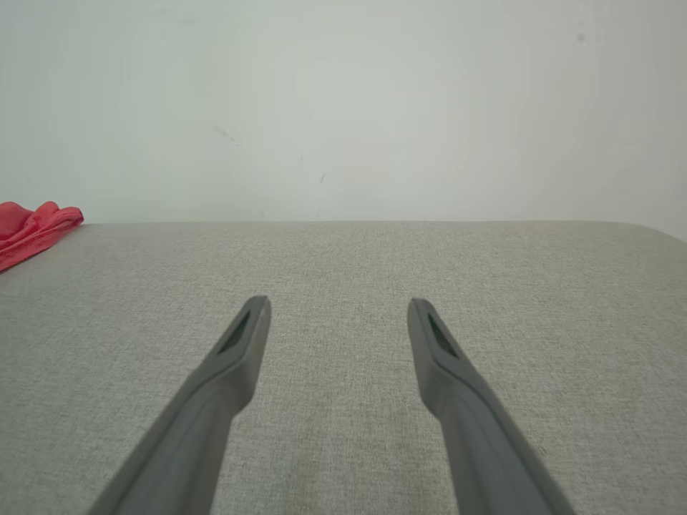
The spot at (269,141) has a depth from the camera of 58.9 cm.
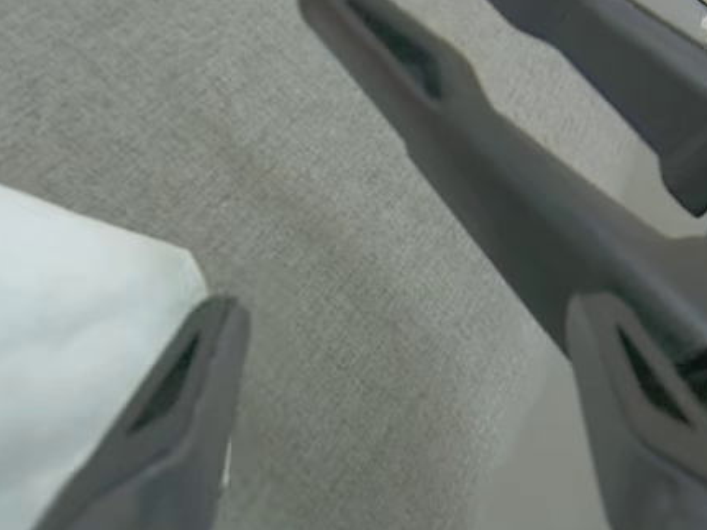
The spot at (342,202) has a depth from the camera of 24.0 cm.
